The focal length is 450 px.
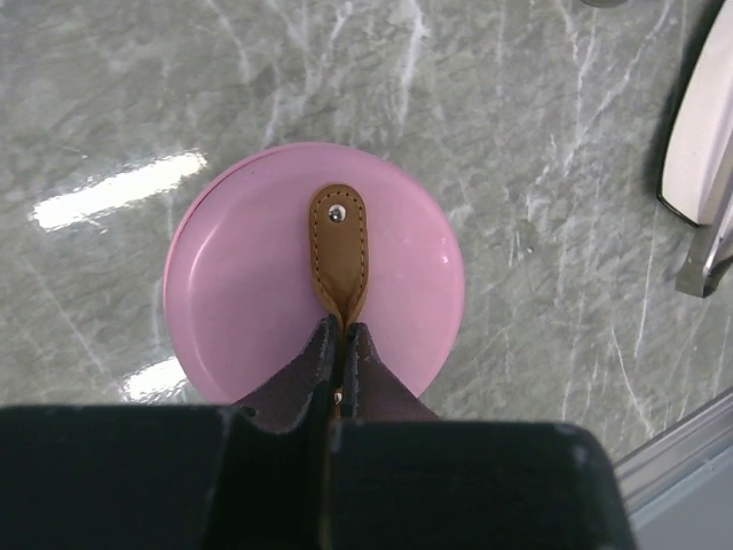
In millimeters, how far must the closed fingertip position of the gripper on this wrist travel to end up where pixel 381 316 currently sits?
15

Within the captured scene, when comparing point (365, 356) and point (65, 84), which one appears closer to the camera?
point (365, 356)

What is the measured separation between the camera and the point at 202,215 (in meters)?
0.13

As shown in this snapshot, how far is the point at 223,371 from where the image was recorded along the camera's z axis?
0.450 ft

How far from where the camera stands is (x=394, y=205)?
0.15 m

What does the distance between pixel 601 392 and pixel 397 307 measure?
1.180 ft

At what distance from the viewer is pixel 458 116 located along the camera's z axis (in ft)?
1.07

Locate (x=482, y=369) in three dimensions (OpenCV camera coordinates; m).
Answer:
(0.099, 0.077, 0.377)

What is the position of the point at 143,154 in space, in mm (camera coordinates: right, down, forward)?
(-132, -74, 266)

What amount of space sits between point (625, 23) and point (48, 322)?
18.66 inches

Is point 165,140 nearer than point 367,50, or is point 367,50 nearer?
point 165,140

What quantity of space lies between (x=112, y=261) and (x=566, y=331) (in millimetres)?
362

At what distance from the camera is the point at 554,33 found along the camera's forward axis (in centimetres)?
34.1

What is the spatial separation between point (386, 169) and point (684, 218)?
0.37m

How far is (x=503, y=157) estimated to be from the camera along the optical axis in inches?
13.62

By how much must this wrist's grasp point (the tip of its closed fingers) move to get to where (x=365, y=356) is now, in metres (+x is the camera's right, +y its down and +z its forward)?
(0.006, 0.002, -0.040)

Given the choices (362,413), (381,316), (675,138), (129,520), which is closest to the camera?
(129,520)

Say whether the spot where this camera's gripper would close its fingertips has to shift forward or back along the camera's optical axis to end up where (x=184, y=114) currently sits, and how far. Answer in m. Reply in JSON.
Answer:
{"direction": "forward", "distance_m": 0.120}

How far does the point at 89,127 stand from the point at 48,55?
0.04 m

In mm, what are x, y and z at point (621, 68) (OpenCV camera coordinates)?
(212, -173, 367)

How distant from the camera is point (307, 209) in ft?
0.47

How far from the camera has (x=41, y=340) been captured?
266 millimetres

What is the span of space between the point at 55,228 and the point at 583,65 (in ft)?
1.29

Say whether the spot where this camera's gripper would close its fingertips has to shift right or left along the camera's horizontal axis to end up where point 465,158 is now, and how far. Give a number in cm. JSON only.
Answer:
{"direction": "right", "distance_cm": 8.1}

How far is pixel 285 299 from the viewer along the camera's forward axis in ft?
0.47

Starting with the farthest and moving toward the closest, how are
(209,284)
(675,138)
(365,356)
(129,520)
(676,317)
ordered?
(676,317)
(675,138)
(209,284)
(365,356)
(129,520)

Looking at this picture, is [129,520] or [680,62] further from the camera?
[680,62]
